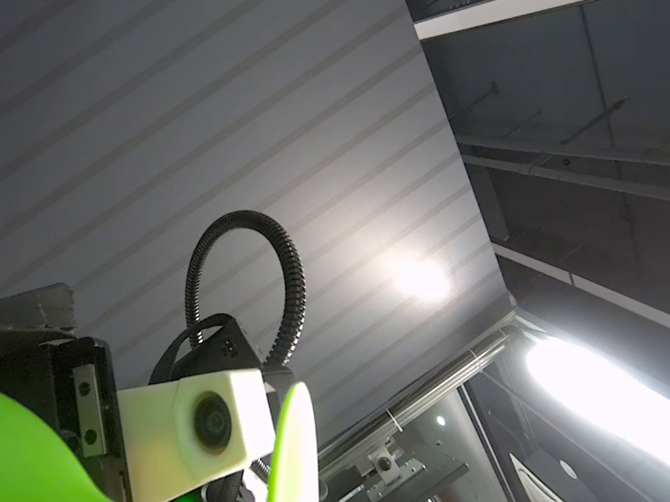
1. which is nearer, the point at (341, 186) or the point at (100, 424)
The point at (100, 424).
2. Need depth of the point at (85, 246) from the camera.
0.645 metres.
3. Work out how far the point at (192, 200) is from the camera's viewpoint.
0.689 metres.
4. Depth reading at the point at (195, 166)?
0.680 metres.
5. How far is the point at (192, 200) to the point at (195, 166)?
0.046 metres.
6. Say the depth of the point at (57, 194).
0.617 metres.
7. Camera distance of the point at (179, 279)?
0.708 metres.
